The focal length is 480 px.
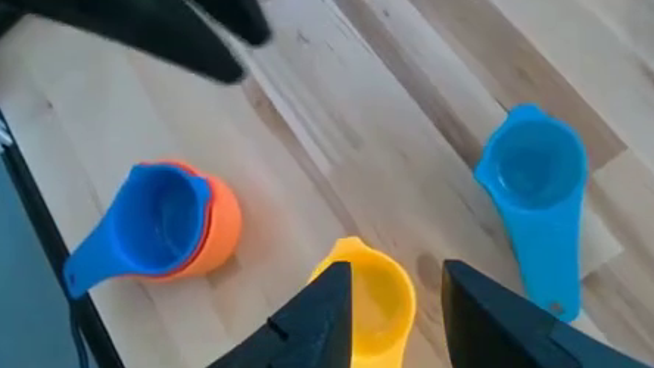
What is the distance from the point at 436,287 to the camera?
32.4 centimetres

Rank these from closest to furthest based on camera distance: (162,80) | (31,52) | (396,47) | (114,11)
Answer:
(114,11), (396,47), (162,80), (31,52)

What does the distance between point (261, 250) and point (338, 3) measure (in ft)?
0.674

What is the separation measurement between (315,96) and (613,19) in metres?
0.217

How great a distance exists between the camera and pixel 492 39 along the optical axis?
340 mm

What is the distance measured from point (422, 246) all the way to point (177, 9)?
23.8cm

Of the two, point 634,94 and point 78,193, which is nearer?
point 634,94

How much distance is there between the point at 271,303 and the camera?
36.2 centimetres

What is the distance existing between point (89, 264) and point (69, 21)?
0.825 ft

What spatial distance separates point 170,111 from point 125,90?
0.177 feet

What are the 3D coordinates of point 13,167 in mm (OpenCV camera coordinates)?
(-297, -16, 472)

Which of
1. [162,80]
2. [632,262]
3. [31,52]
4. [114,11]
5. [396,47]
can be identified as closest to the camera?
[114,11]

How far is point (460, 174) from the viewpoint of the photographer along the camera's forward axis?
33.1cm

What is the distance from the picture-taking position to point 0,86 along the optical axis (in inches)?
19.59

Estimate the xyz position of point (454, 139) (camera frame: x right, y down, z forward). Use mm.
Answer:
(91, -32, 337)

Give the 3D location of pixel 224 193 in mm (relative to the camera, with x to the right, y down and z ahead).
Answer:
(-74, 7, 353)

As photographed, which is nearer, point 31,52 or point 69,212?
point 69,212

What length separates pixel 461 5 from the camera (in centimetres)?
35.2

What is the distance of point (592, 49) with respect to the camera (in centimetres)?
31.5

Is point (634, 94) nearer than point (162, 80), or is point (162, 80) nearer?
point (634, 94)

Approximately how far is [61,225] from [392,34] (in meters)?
0.335

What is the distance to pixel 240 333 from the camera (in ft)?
1.201

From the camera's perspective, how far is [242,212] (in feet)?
1.258
